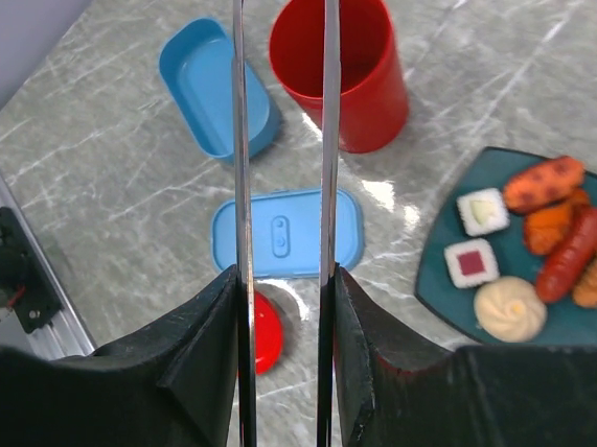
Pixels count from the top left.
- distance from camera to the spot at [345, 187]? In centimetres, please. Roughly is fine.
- Around 47 cm
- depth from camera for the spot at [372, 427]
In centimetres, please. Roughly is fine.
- Around 6 cm
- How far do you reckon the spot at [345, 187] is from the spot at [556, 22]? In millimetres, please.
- Around 276 mm
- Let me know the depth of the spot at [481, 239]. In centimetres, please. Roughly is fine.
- Around 38 cm
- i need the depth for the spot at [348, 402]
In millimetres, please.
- Around 89 mm
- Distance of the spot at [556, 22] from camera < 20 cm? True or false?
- False
